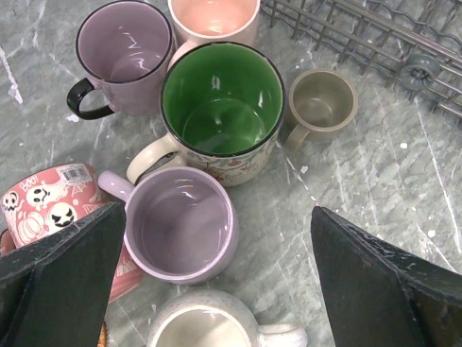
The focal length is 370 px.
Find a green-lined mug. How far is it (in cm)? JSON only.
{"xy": [222, 98], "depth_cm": 37.4}
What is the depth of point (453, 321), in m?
0.062
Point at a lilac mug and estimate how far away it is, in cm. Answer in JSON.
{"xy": [181, 223], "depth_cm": 37.8}
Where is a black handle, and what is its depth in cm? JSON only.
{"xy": [77, 94], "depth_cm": 33.5}
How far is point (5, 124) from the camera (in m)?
0.411
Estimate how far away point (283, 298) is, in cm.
35.7
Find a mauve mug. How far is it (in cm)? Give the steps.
Position in the image: (125, 39)
Edge pixels: (113, 112), (131, 1)
Span in pixels = √((131 - 113)² + (112 - 1)²) = 112 px
Actual span ≈ 11.1 cm
Depth = focal length × actual span / span in pixels = 370 × 11.1 / 112 = 36.7 cm
